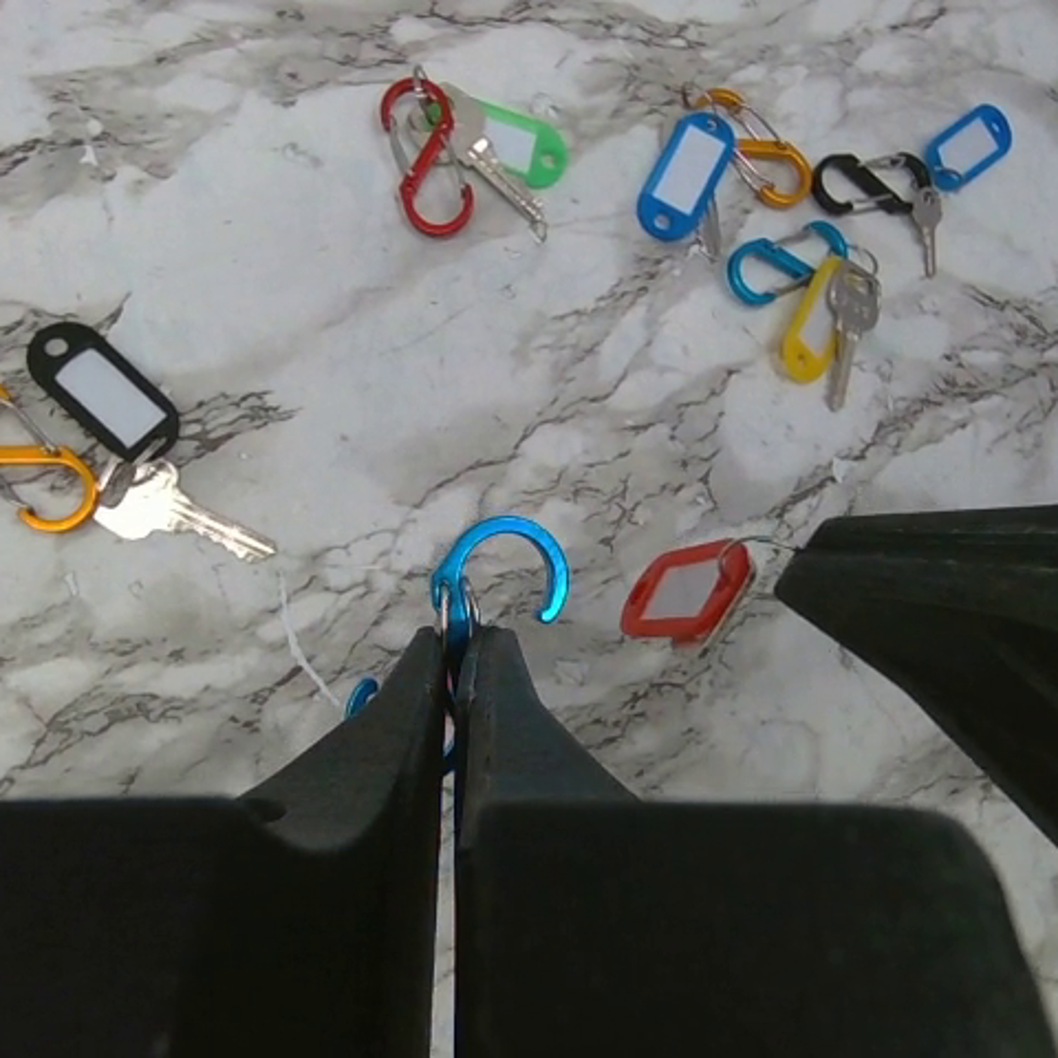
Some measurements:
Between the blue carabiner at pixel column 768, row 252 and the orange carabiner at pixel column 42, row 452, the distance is 0.24 m.
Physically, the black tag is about 0.05 m in length.
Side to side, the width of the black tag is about 0.02 m.
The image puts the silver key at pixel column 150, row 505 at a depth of 0.24 m.
